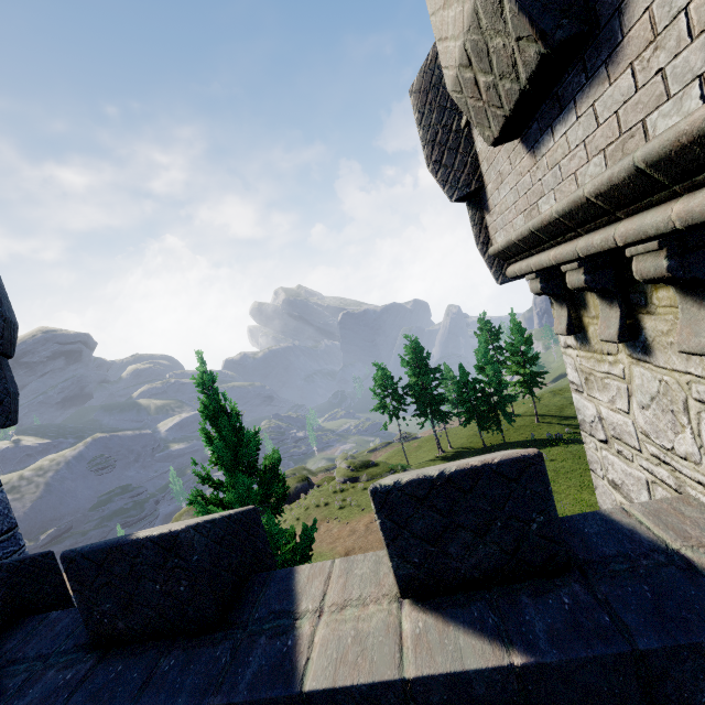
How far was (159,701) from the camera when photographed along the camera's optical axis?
8.54 feet

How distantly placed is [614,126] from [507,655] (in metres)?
3.36

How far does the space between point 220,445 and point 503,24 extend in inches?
380

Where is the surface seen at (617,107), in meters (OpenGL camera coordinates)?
(1.58, 1.46, -2.10)

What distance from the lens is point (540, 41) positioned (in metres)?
2.18

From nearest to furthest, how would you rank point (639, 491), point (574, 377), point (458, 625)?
point (458, 625)
point (639, 491)
point (574, 377)

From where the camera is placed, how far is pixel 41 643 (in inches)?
143

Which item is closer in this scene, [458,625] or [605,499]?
[458,625]

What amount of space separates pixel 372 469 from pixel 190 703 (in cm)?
3732

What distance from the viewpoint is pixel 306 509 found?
36.5 meters

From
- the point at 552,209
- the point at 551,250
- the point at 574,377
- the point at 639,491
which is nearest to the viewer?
the point at 552,209

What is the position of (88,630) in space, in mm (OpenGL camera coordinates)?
(-2476, -2611, -3309)

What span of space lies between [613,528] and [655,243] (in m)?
2.32

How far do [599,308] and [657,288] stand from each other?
679 millimetres

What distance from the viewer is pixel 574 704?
2143mm

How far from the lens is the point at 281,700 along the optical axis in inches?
94.3

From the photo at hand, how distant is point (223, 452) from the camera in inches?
376

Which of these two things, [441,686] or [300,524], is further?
[300,524]

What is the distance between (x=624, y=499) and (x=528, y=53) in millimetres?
4789

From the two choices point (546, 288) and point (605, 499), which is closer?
point (546, 288)

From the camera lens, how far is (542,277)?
419 cm

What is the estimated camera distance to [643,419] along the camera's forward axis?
349cm

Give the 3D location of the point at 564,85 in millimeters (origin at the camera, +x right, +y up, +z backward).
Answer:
(1520, 1915, -2527)
